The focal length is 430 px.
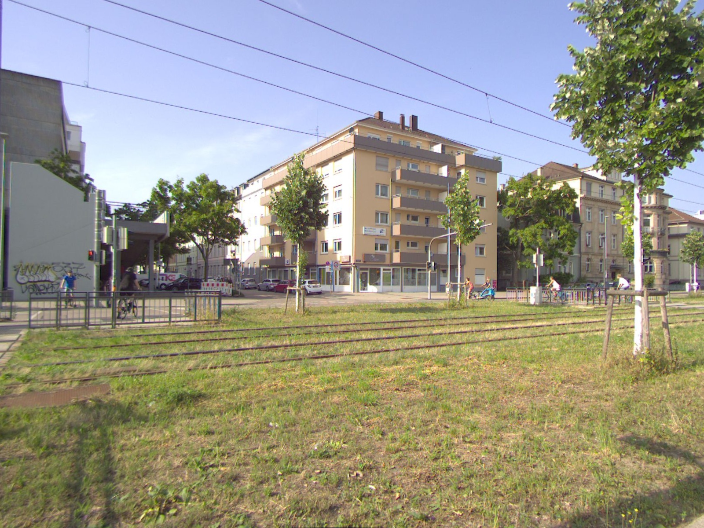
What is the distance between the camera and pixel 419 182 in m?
48.4

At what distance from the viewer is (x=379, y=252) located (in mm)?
45086

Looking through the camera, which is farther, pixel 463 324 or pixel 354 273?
pixel 354 273

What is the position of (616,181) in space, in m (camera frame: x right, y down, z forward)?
(4.28, -1.29, 7.18)

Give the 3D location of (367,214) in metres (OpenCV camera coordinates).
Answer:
(1.58, -4.84, 44.56)

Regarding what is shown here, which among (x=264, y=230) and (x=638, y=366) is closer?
(x=638, y=366)

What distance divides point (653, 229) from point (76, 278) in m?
83.0

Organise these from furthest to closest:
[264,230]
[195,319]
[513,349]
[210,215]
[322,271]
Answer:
[264,230], [322,271], [210,215], [195,319], [513,349]

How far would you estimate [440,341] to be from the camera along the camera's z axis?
9.79 meters

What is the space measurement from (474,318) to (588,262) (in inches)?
2401

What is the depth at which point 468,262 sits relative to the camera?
166ft

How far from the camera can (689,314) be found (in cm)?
1790

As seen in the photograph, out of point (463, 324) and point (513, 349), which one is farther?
point (463, 324)

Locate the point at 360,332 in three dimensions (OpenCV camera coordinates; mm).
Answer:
(197, 1709, 11259)

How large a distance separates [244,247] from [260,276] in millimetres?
8824

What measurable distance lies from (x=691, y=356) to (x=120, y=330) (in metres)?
12.0

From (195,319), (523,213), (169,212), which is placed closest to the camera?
(195,319)

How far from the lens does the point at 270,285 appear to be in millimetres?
50852

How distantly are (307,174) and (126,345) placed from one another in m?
10.1

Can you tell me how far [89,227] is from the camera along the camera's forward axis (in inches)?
1119

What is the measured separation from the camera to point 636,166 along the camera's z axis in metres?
6.77

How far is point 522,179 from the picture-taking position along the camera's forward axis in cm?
4939

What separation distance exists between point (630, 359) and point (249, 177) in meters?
70.9
